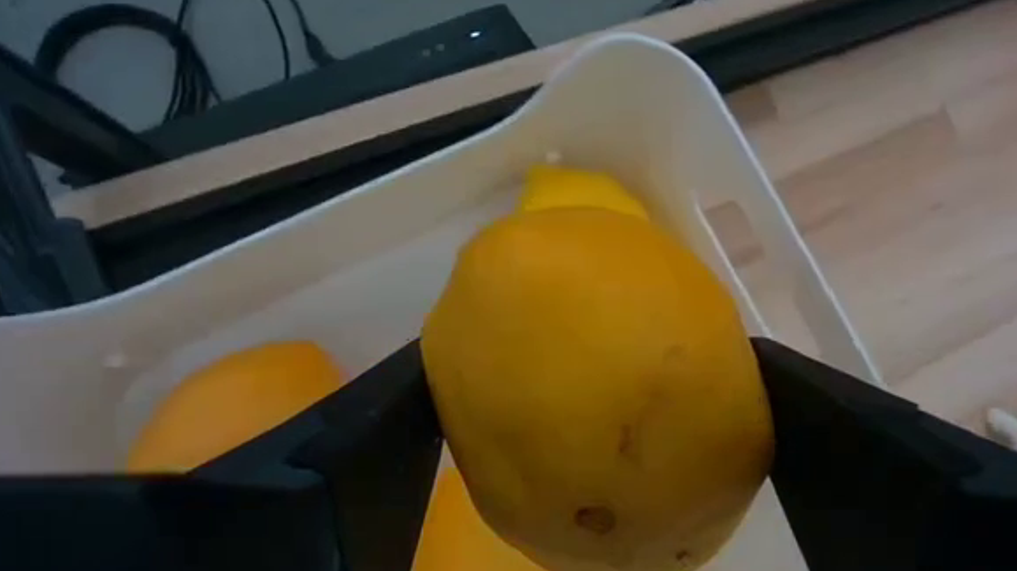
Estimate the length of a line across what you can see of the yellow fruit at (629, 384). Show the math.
True size ≈ 4.8 cm
Endpoints: (450, 444), (749, 344)
Size in the image = √((749 − 450)² + (444 − 344)²) = 315 px
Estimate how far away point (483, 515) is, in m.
0.090
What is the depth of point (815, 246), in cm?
22.8
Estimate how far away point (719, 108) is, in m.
0.140
